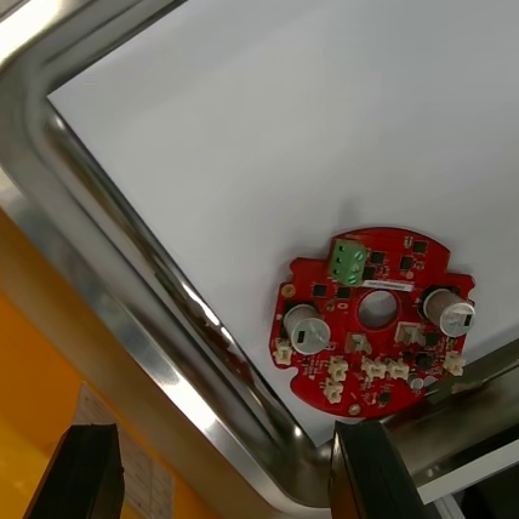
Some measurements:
- Is the metal tray or the green connector block seen at (x=347, y=262) the nearer one?
- The metal tray
- I'm curious how wide the green connector block seen at (x=347, y=262) is. In centimeters, please.
- 1.3 centimetres
- Estimate, in the real 3D scene, the distance from the metal tray seen at (x=7, y=126) to the green connector block seen at (x=347, y=262). In centimeters, please.
- 13.5 centimetres
